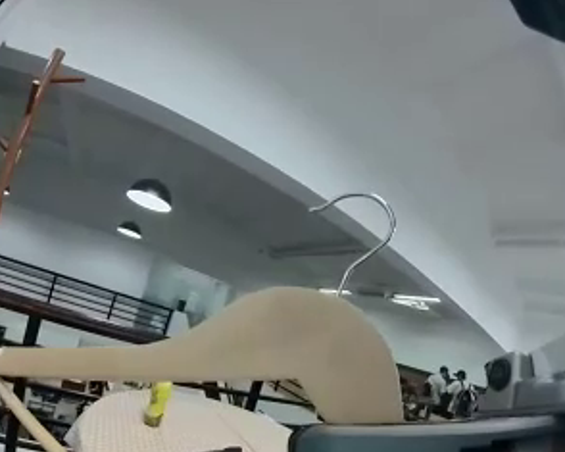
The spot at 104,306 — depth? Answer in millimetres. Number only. 5809
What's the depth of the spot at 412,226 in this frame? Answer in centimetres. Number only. 283.8
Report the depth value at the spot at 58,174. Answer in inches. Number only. 212.2
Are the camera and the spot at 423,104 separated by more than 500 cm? No.
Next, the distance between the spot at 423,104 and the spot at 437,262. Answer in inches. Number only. 63.5
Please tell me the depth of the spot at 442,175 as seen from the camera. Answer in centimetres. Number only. 311.9
